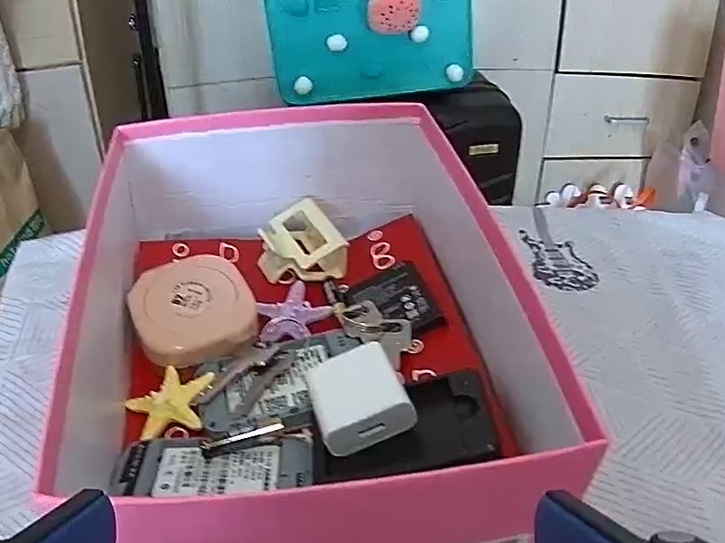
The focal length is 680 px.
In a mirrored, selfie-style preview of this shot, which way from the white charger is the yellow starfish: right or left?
Right
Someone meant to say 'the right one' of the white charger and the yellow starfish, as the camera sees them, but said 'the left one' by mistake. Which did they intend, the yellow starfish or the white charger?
The white charger
